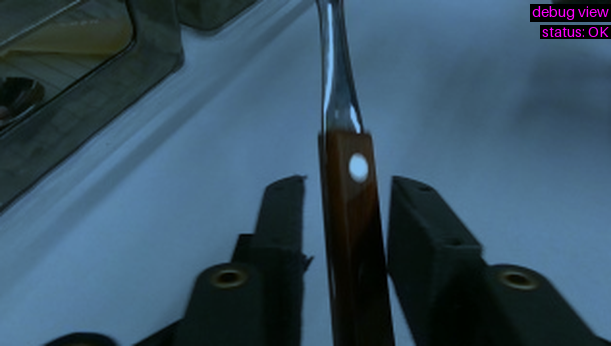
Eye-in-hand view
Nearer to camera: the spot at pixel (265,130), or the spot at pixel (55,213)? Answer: spot at pixel (55,213)
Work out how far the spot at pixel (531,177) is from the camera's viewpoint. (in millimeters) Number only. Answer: 210
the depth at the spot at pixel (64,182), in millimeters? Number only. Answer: 186
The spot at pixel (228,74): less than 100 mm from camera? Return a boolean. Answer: False
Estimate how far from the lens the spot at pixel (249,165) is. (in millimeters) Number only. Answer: 200
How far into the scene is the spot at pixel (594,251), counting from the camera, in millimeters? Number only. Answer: 185
